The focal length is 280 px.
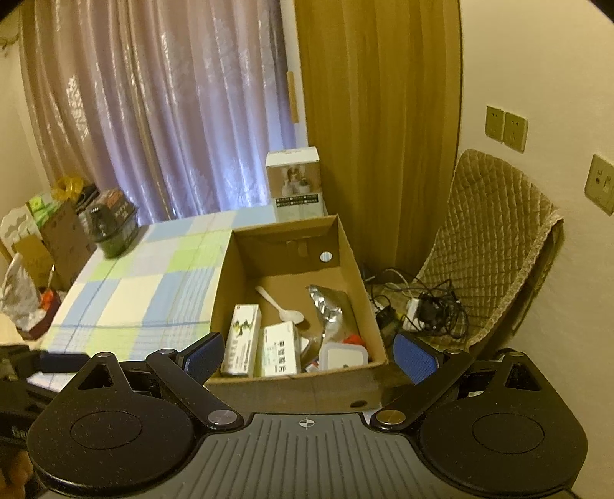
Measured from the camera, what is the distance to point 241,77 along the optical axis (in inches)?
51.28

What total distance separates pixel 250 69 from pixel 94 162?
1157mm

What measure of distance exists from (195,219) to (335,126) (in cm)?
52.7

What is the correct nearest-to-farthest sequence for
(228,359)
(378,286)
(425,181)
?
1. (228,359)
2. (425,181)
3. (378,286)

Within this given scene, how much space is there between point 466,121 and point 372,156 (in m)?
0.34

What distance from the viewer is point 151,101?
127.3cm

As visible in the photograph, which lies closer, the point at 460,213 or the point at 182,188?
the point at 460,213

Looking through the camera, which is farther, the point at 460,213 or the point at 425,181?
the point at 425,181

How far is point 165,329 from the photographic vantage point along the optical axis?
1.752 feet

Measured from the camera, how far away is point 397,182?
2.906ft

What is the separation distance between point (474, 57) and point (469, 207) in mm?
471

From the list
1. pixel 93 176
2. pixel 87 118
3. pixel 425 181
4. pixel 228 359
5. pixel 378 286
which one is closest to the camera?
pixel 228 359

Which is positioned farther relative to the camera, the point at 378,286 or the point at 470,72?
the point at 378,286

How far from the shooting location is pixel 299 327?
0.51 meters

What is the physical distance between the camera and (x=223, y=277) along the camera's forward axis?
0.46 meters

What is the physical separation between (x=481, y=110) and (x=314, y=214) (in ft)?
1.96

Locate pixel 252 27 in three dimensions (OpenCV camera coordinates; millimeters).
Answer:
(-278, -1257, 1112)

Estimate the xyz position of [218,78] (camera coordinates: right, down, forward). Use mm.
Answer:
(-478, -1034, 1295)

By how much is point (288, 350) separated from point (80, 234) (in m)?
1.63

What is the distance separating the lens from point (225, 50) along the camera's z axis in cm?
119.2

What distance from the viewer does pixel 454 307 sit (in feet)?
2.68

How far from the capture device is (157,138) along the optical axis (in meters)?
1.41

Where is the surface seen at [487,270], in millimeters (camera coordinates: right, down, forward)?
(486, 11, 656)
